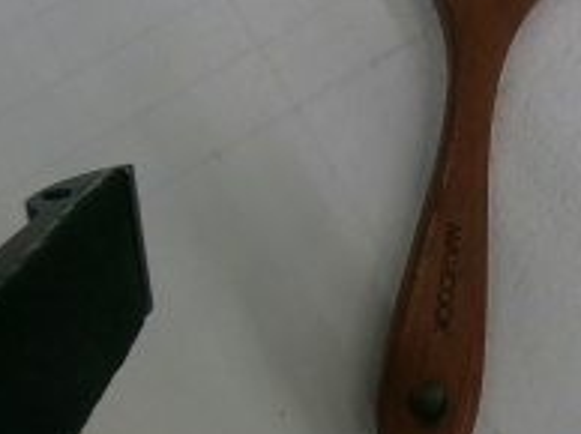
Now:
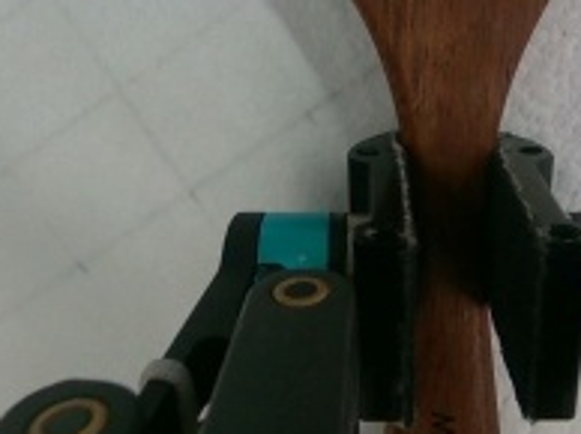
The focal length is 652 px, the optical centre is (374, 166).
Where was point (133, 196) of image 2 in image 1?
[258, 109]
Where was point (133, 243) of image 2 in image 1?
[254, 140]
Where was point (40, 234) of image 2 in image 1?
[194, 132]
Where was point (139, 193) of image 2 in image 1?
[262, 107]
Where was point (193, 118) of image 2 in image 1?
[302, 63]
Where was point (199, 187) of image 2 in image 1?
[301, 104]
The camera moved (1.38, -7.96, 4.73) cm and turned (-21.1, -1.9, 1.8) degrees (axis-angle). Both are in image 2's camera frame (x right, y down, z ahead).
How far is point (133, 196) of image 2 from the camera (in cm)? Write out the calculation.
Match in image 1: (258, 109)
Lens distortion: small
Without the rotation = (258, 109) rotated by (21.1, 1.9, -1.8) degrees = (263, -148)
Shift in y = -148 - 196 = -344 px
Pixels from centre = -148 - 166 = -314 px
Depth = (focal length * move down - pixels from centre * move ahead) / shift = (652 * (-7.96) - (-314) * 4.73) / (-344) = (-5189.92 - (-1485.22)) / (-344) = -3704.7 / (-344) = 10.8 cm
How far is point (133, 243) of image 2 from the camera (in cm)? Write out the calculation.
Match in image 1: (254, 140)
Lens distortion: small
Without the rotation = (254, 140) rotated by (21.1, 1.9, -1.8) degrees = (262, -111)
Shift in y = -111 - 243 = -354 px
Pixels from centre = -111 - 166 = -277 px
Depth = (focal length * move down - pixels from centre * move ahead) / shift = (652 * (-7.96) - (-277) * 4.73) / (-354) = (-5189.92 - (-1310.21)) / (-354) = -3879.71 / (-354) = 11.0 cm
